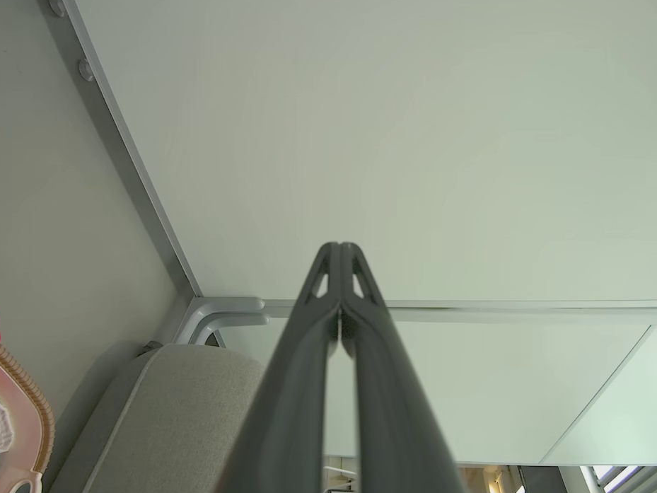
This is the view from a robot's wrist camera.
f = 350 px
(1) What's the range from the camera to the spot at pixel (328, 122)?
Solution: 62.1 cm
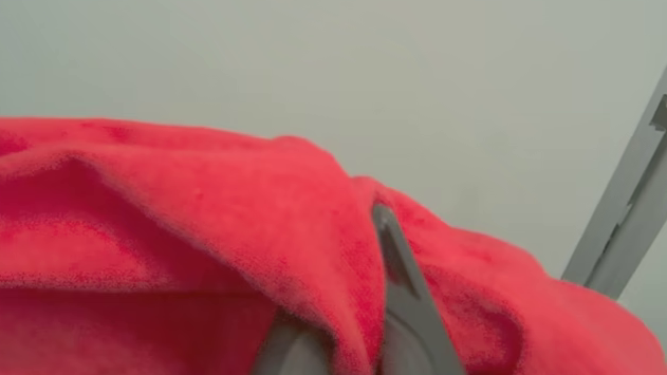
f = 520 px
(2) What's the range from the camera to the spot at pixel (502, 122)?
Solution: 59.0 cm
